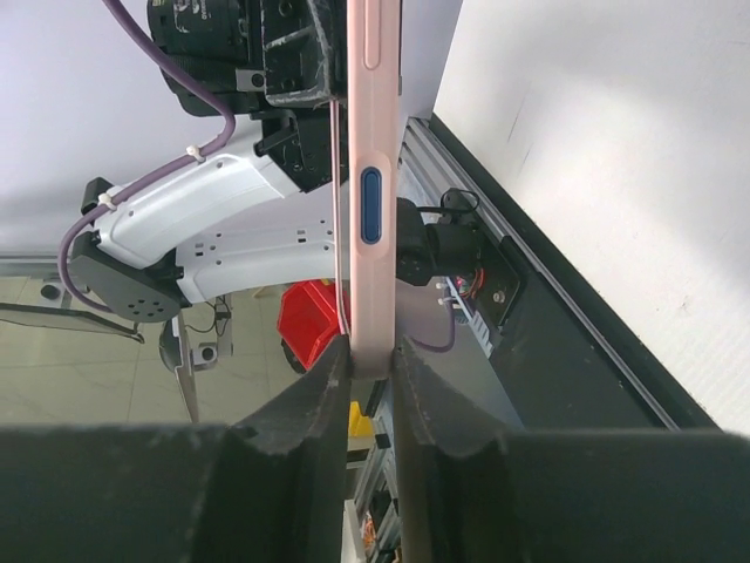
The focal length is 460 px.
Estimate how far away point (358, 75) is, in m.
0.103
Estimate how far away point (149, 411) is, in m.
2.703
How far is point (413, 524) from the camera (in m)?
0.064
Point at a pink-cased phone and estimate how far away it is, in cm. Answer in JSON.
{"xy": [373, 20], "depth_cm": 9.9}
